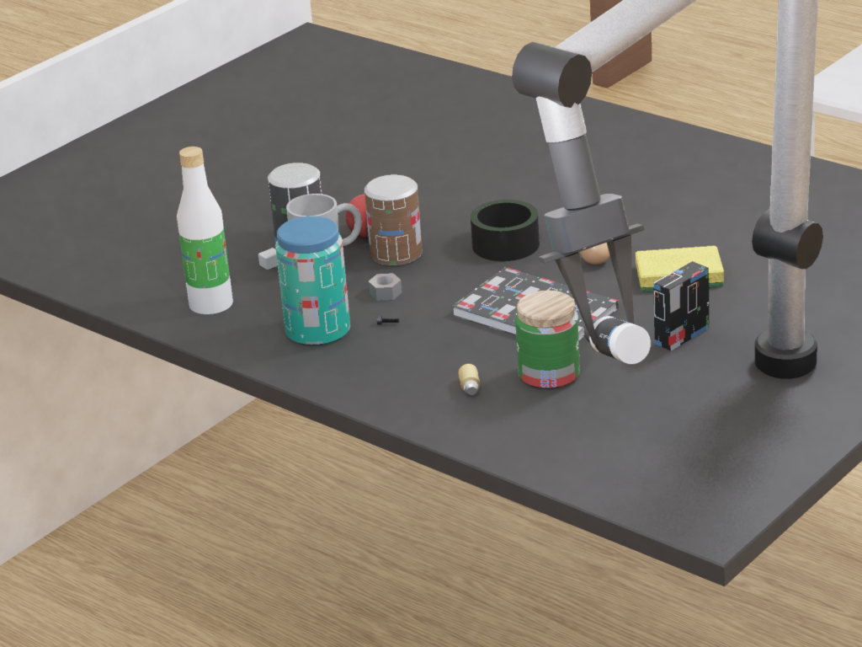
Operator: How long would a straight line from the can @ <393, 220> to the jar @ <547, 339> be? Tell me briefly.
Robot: Around 1.3 feet.
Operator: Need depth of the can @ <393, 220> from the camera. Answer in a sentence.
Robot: Its depth is about 10.1 feet.
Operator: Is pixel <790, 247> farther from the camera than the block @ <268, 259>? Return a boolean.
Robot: false
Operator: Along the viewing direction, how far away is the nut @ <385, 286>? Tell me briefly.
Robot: Depth: 10.0 feet.
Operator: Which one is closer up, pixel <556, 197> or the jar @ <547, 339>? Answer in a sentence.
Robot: The nearer one is the jar @ <547, 339>.
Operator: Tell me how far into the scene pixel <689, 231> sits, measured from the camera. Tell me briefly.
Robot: Approximately 10.4 feet.
